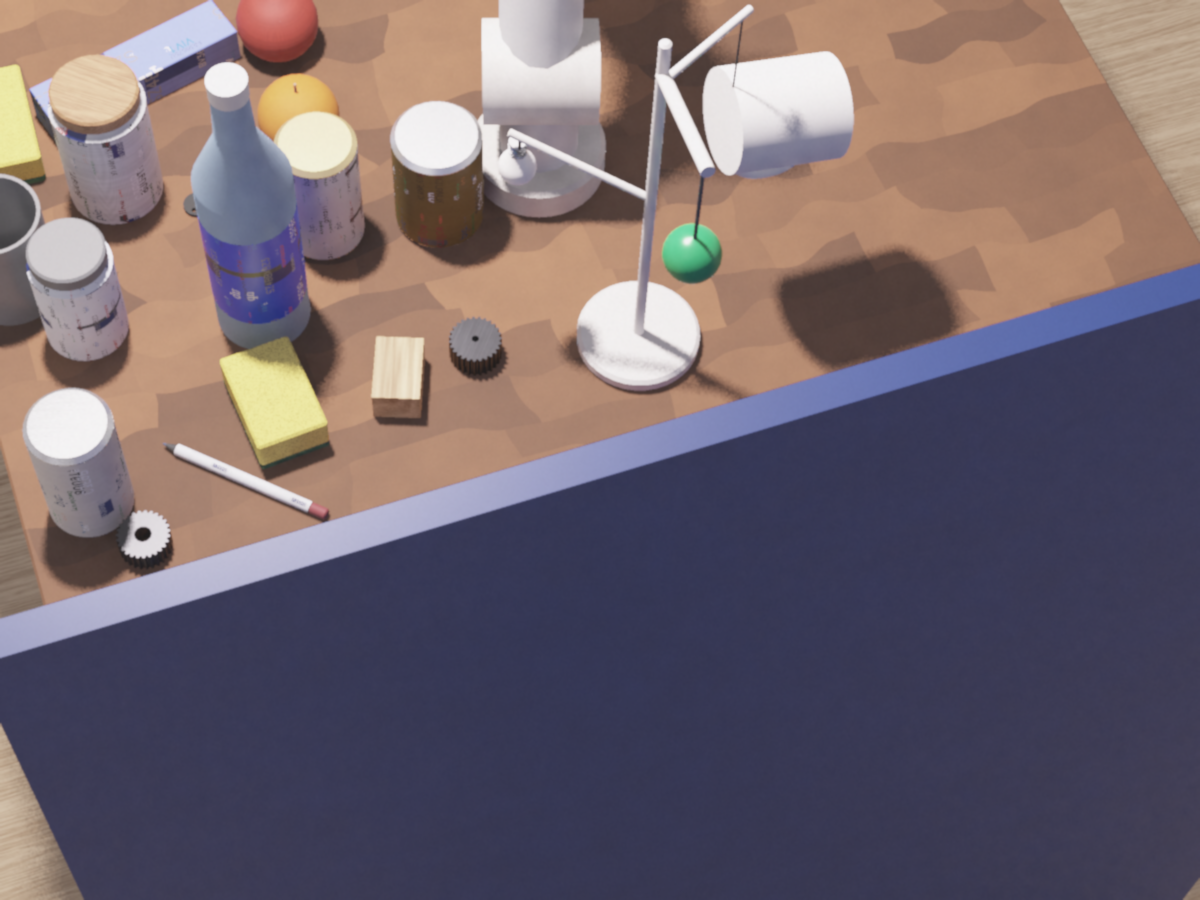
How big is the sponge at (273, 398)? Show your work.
True size ≈ 9.5 cm
Endpoints: (251, 348), (298, 455)
Size in pixels = √((298 - 251)² + (455 - 348)²) = 117 px
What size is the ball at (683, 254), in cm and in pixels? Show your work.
True size ≈ 4.2 cm
Endpoints: (662, 254), (722, 254)
Size in pixels = 722 - 662 = 60 px
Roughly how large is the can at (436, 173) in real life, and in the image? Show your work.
True size ≈ 12.4 cm
Endpoints: (436, 101), (438, 247)
Size in pixels = √((438 - 436)² + (247 - 101)²) = 146 px
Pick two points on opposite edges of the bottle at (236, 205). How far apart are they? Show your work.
True size ≈ 7.4 cm
Endpoints: (197, 212), (295, 196)
Size in pixels = √((295 - 197)² + (212 - 196)²) = 99 px
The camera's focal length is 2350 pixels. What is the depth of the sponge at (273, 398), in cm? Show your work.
Depth = focal length · true size / size in pixels = 2350 · 9.5 / 117 = 190.8 cm
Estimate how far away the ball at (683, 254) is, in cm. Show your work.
Depth = focal length · true size / size in pixels = 2350 · 4.2 / 60 = 164.5 cm
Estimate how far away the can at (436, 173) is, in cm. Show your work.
Depth = focal length · true size / size in pixels = 2350 · 12.4 / 146 = 199.6 cm
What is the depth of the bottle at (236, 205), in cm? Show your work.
Depth = focal length · true size / size in pixels = 2350 · 7.4 / 99 = 175.7 cm
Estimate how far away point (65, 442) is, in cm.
171.8
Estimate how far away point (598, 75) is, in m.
1.858
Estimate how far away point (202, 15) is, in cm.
202.9
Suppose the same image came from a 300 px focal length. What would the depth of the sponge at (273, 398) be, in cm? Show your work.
Depth = focal length · true size / size in pixels = 300 · 9.5 / 117 = 24.4 cm
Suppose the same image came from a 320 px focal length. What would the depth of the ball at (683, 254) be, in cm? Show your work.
Depth = focal length · true size / size in pixels = 320 · 4.2 / 60 = 22.4 cm
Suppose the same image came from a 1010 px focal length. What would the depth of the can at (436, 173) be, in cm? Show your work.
Depth = focal length · true size / size in pixels = 1010 · 12.4 / 146 = 85.8 cm
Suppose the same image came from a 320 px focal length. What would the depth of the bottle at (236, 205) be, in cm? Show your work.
Depth = focal length · true size / size in pixels = 320 · 7.4 / 99 = 23.9 cm
